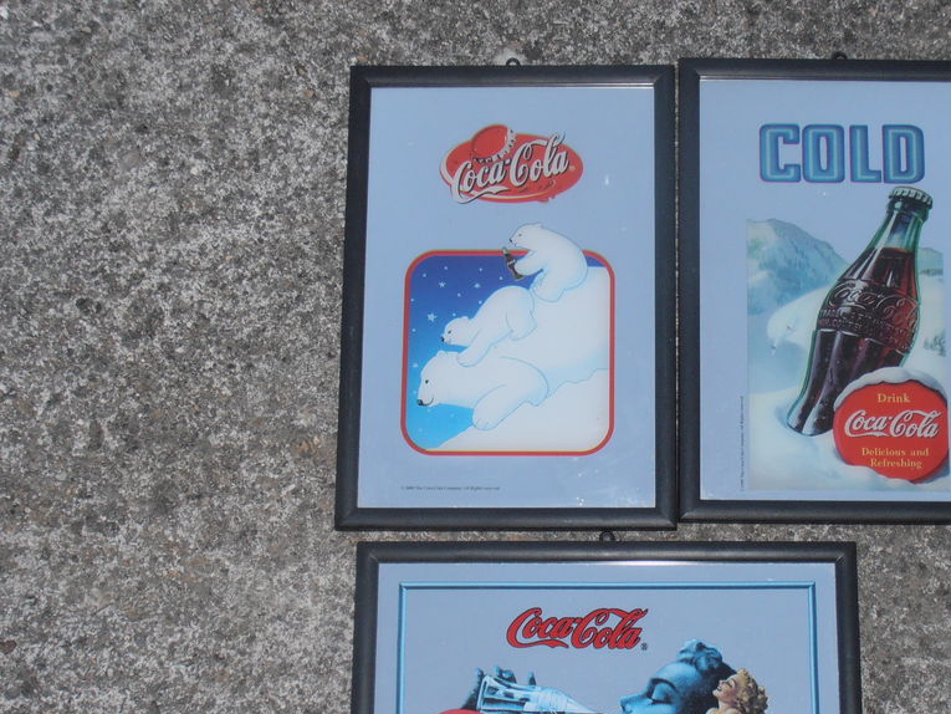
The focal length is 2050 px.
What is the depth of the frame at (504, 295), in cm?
135.1
